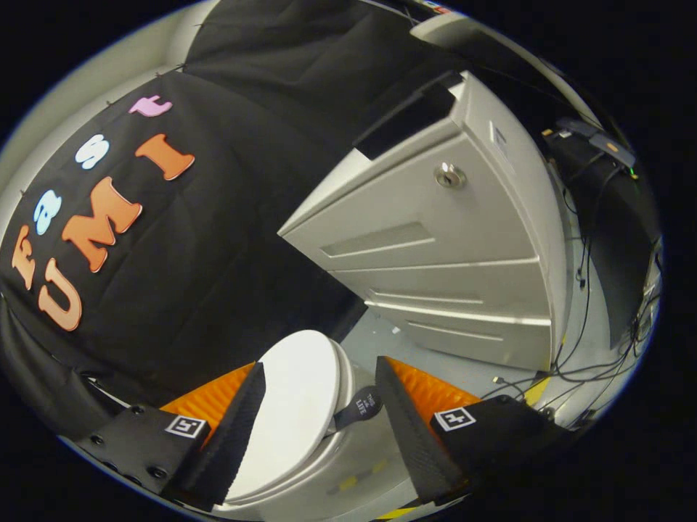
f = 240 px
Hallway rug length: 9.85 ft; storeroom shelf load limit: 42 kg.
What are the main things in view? cabinet, white-lidded bin, letters, black cloth, cables
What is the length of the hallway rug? 9.85 ft
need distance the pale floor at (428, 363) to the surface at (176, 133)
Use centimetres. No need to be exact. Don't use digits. one hundred fifty-one centimetres
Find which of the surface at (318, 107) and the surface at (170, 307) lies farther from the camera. the surface at (318, 107)
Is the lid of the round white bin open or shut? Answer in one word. shut
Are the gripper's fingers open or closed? open
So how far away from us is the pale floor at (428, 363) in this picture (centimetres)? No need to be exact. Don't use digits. sixty-seven centimetres
